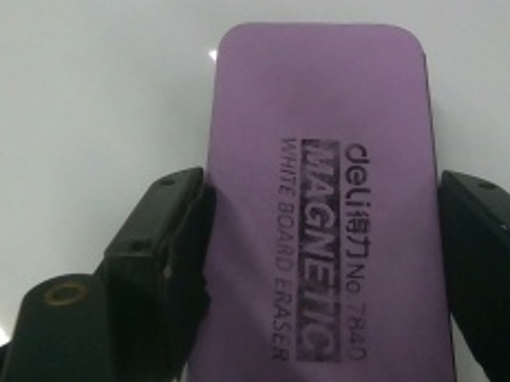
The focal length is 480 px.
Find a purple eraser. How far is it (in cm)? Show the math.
Position in the image: (321, 372)
Edges: (213, 236), (438, 236)
Apparent size = 438 - 213 = 225 px
Real size ≈ 4.0 cm
Distance = focal length · real size / apparent size = 480 · 4.0 / 225 = 8.5 cm
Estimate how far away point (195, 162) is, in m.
0.136
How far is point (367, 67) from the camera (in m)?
0.097
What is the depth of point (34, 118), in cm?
14.0
